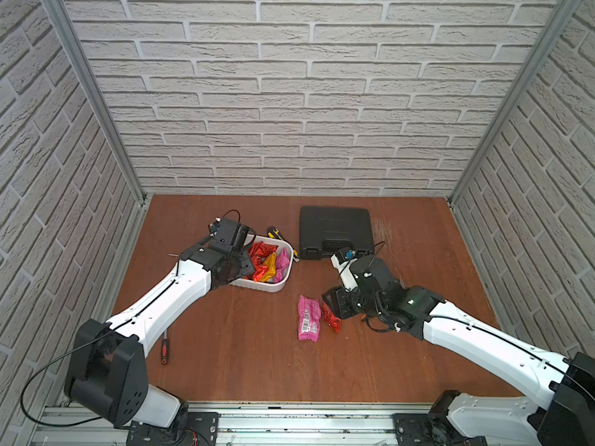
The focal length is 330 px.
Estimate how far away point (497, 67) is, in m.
0.889
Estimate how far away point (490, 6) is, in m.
0.785
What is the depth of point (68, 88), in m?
0.853
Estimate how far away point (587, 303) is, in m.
0.721
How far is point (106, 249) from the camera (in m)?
1.049
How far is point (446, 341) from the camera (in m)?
0.526
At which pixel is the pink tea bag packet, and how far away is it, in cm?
(309, 308), 91.2 cm
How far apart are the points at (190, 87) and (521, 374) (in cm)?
97.6
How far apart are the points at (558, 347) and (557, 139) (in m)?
0.505
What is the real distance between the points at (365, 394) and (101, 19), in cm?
112.9
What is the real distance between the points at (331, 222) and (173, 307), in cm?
70.3
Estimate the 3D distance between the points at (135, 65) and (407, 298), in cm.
90.1
